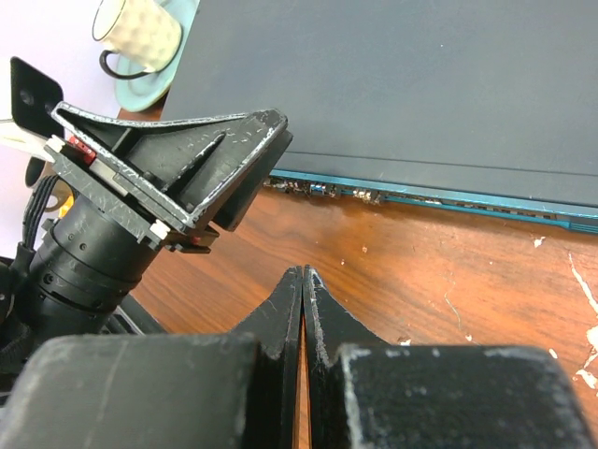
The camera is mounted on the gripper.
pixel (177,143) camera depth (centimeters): 20.3
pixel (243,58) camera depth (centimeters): 36.7
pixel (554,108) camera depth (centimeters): 19.4
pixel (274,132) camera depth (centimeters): 20.3
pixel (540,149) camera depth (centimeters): 19.4
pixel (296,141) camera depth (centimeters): 29.9
